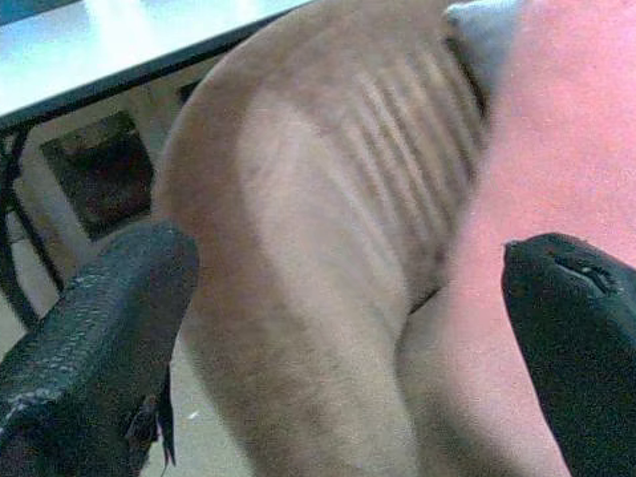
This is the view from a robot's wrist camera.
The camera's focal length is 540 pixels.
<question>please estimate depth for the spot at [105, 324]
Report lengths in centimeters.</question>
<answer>7</answer>
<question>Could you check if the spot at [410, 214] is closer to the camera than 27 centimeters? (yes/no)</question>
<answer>No.</answer>
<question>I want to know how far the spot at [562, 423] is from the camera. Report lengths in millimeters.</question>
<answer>86</answer>
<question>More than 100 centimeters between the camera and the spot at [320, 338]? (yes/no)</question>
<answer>No.</answer>
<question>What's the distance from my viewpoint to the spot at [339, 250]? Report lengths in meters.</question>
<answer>0.52</answer>
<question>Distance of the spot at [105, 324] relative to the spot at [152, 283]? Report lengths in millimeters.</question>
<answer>13</answer>
